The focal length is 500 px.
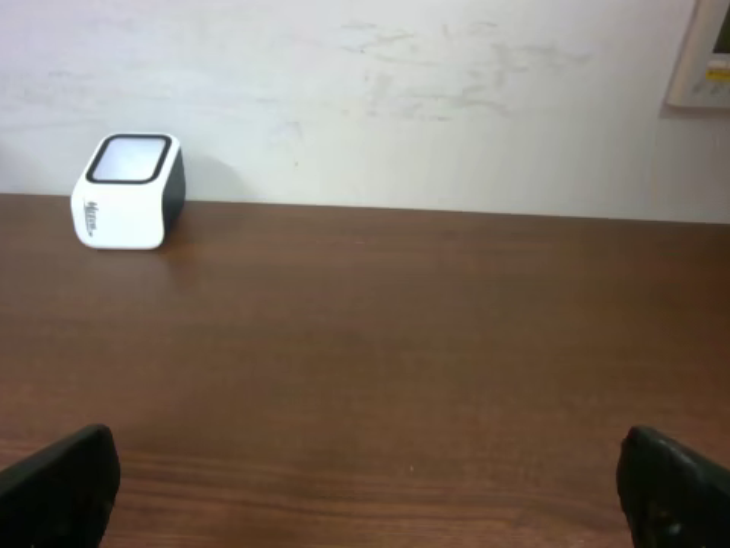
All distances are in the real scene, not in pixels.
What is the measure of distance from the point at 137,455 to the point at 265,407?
0.081 m

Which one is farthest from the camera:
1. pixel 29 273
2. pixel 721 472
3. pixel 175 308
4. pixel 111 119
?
pixel 111 119

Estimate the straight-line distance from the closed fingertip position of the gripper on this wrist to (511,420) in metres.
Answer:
0.258

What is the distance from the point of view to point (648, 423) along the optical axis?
329 mm

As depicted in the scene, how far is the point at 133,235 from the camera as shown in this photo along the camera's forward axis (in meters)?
0.498

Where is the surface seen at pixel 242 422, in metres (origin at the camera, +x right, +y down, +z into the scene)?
(-0.078, 0.095, 0.315)

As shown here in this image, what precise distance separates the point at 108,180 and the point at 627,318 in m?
0.512

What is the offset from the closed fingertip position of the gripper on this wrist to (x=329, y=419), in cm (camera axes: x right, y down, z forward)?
(-2.2, 6.0, 22.6)

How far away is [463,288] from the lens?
18.41 inches

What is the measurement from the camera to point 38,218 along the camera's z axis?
0.564 m

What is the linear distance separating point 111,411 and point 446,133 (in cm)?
44.9

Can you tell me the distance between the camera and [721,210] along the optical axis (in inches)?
24.53

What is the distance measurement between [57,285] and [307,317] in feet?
0.773

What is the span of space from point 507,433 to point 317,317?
0.179 m

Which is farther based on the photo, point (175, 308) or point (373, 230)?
point (373, 230)

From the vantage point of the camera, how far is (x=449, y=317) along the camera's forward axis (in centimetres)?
42.6

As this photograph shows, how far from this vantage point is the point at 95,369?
13.85 inches

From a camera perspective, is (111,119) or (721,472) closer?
(721,472)

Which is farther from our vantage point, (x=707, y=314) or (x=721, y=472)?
(x=707, y=314)

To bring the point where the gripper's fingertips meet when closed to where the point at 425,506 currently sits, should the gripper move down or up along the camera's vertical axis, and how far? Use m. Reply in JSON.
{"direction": "down", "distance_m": 0.092}

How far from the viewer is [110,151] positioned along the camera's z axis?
522 millimetres

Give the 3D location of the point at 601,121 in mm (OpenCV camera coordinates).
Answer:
(274, -177, 569)

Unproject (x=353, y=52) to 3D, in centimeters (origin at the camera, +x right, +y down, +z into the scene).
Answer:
(-1.2, -24.2, 53.7)

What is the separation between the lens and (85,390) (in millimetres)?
333

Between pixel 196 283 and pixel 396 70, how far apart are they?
31.5cm

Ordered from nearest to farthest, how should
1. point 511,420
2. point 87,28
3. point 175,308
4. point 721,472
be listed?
point 721,472
point 511,420
point 175,308
point 87,28

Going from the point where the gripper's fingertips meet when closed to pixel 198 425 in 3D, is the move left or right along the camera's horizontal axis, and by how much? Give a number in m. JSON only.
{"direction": "left", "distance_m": 0.104}
